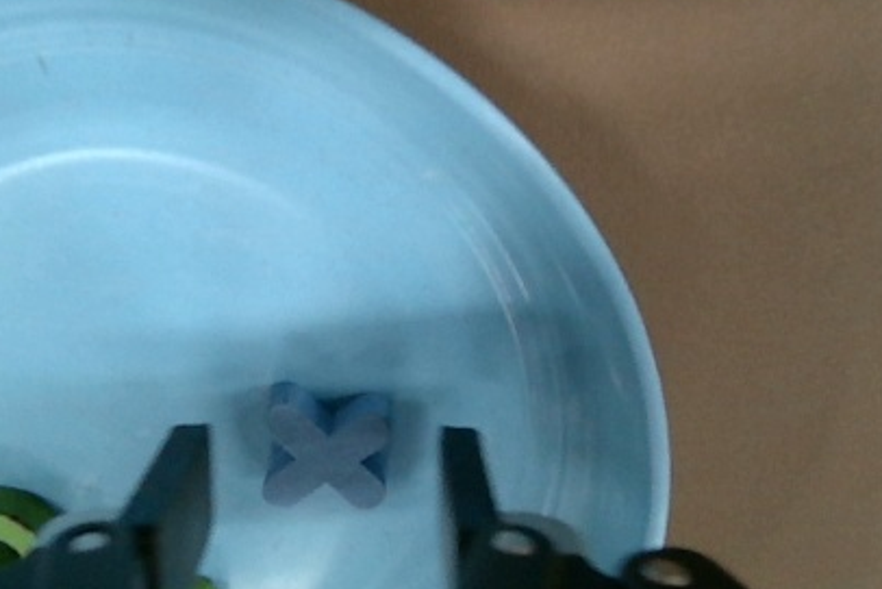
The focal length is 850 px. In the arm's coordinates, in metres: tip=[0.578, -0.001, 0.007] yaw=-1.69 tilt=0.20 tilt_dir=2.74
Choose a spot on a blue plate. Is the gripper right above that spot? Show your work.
Blue plate: pixel (27, 196)
Going straight down, the gripper lands at: (322, 497)
Error right in the picture ~ -0.056 m
Error up in the picture ~ 0.060 m
Picture right, in the arm's axes = (cos(yaw), sin(yaw)) = (cos(-1.69), sin(-1.69)) = (-0.119, -0.993)
Picture up, in the arm's axes = (-sin(yaw), cos(yaw)) = (0.993, -0.119)
Move = error right * picture right + error up * picture up = -0.056 * (-0.119, -0.993) + 0.060 * (0.993, -0.119) = (0.066, 0.048) m
New position = tip + move = (0.578, -0.001) + (0.066, 0.048) = (0.644, 0.047) m
Length of the move = sqrt(0.066**2 + 0.048**2) = 0.082 m
Lined up (within 0.02 m)? 0.082 >= 0.02, so no
